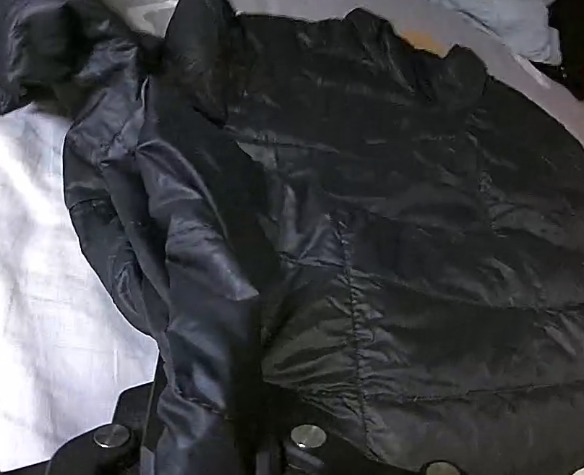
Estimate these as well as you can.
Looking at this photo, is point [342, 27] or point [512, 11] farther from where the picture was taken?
point [512, 11]
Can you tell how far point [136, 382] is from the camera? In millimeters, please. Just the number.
158
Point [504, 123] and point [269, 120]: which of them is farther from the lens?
point [504, 123]
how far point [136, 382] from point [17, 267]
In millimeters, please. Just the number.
71
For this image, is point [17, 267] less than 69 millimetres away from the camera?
no
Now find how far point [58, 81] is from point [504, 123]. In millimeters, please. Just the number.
385
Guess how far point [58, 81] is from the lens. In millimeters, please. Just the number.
168
